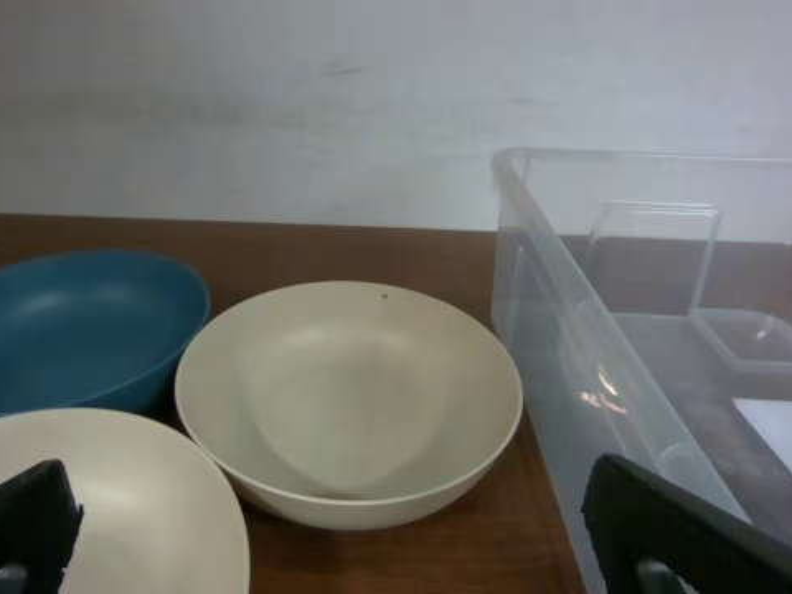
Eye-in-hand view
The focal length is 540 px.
Along the tool axis, the white bowl located at <347, 386> sits beyond the tool tip by 0.237 m.
Measured left/right from the fingertips, the blue plate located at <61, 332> sits 0.220 m to the left.
The horizontal offset in the image from the tool tip to the white bowl located at <347, 386> is 0.007 m to the right.
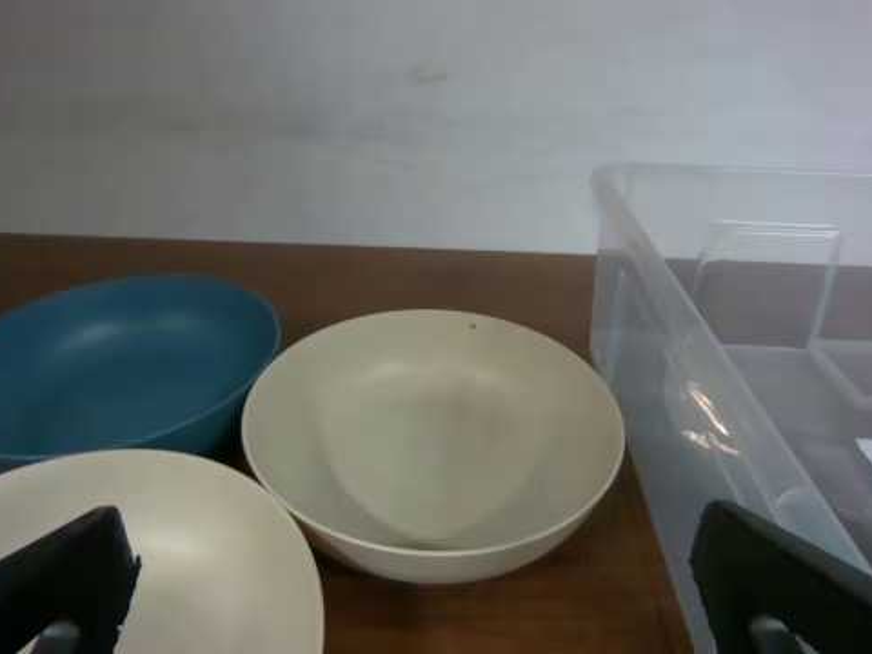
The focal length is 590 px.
Along the tool axis, the white bowl located at <431, 424> sits beyond the tool tip by 0.239 m.
Measured left/right from the fingertips, the white bowl located at <431, 424> sits 0.007 m to the right.
The horizontal offset in the image from the tool tip to the blue plate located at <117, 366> is 0.220 m to the left.
